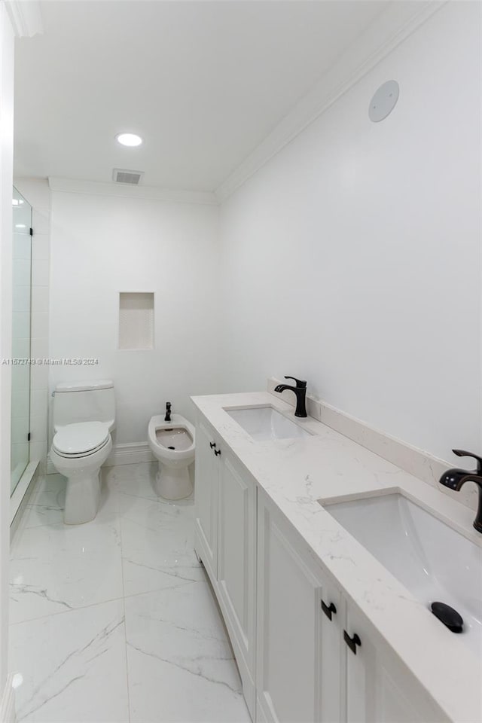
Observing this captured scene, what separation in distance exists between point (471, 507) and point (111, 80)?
2.16 meters

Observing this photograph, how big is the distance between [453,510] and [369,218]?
3.42ft

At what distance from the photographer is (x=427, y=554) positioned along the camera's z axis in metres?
0.96

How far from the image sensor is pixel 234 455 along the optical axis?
1336 mm

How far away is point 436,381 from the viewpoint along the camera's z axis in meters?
1.14

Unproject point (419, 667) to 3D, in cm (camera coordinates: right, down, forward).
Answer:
(26, 45, 54)

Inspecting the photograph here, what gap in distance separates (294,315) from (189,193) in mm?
1819

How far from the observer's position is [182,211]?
321 cm

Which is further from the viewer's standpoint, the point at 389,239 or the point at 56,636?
the point at 56,636

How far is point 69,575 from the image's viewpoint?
1925 mm

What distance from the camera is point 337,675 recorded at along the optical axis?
2.46 ft

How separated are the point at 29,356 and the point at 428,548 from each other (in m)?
2.91

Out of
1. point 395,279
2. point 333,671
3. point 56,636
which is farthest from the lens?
point 56,636

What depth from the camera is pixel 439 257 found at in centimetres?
112

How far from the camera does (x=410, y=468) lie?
3.95 ft

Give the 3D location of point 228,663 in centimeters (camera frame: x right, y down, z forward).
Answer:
(-5, 119, 146)

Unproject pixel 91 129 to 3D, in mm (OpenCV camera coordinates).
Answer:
(-849, -1315, 2100)

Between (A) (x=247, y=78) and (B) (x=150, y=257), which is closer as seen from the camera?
(A) (x=247, y=78)

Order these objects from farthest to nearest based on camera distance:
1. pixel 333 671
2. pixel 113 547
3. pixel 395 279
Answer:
pixel 113 547, pixel 395 279, pixel 333 671

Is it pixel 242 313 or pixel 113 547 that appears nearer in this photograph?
pixel 113 547

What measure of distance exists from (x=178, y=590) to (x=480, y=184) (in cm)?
205

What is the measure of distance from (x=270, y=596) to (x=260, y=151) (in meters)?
2.34

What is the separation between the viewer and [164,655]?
1483mm
